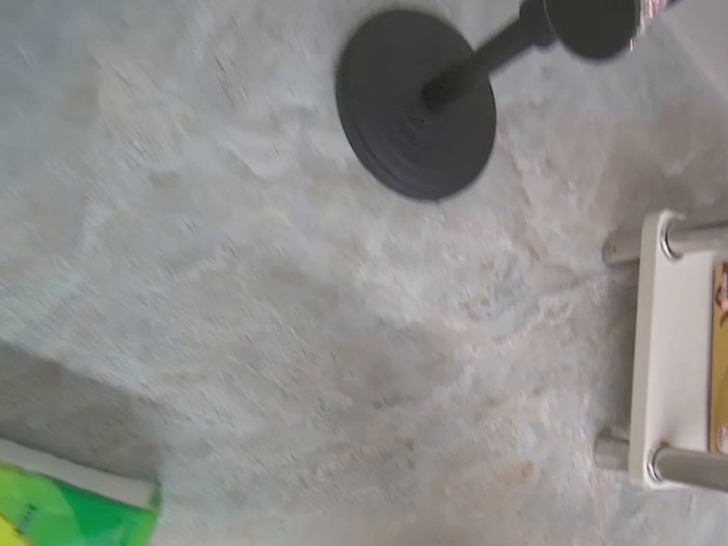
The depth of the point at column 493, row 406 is 39.4 centimetres.
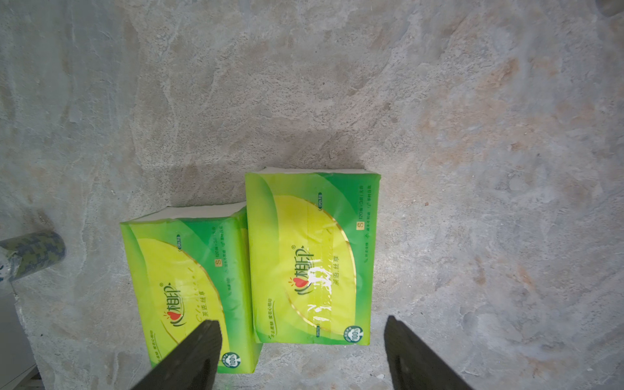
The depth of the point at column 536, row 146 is 19.2 centimetres.
